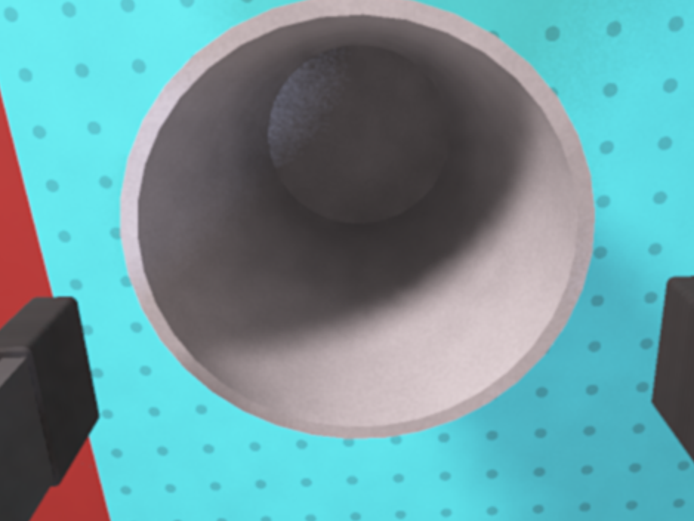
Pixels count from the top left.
the surface at (497, 125)–the surface at (61, 113) distance: 5.1 inches
the surface at (497, 125) range from camera: 5.9 inches
the surface at (460, 206) depth from viewpoint: 7.1 inches
the cup seen at (357, 216) z-depth: 8.2 inches
closer to viewer the surface at (61, 113) vs the surface at (241, 108): the surface at (241, 108)
nearest to cam (the surface at (635, 215)|the surface at (317, 289)): the surface at (317, 289)
